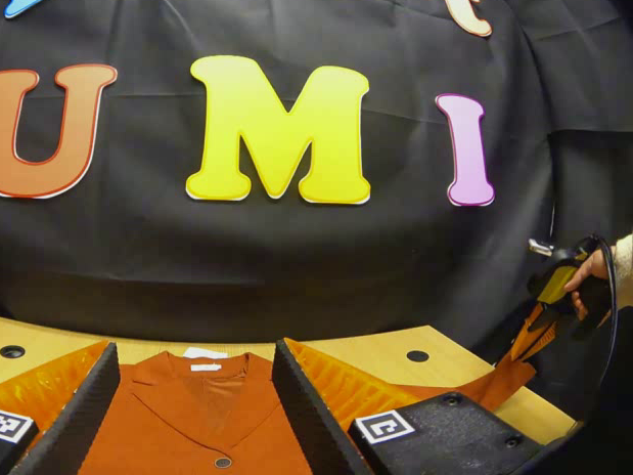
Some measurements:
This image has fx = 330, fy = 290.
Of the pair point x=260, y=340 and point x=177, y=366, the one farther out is point x=260, y=340.
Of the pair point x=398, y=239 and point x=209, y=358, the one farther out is point x=398, y=239.
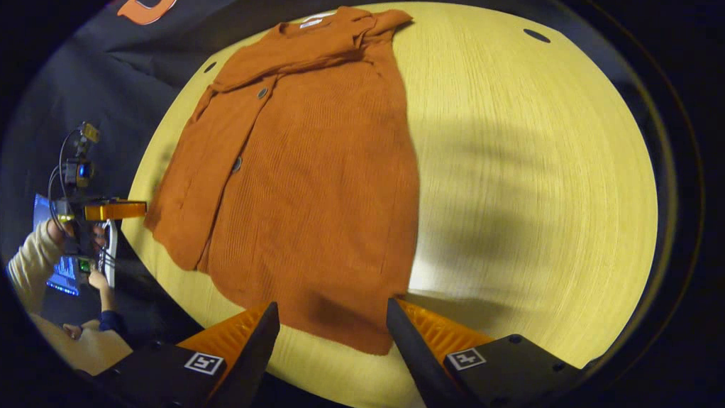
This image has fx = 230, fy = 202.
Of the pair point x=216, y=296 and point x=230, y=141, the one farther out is point x=230, y=141.
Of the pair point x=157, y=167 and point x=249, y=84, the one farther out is point x=157, y=167.
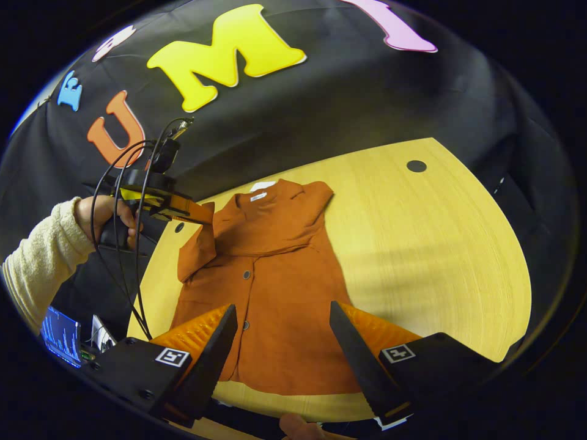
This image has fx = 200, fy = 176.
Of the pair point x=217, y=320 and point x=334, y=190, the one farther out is point x=334, y=190.
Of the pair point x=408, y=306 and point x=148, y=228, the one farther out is point x=148, y=228.
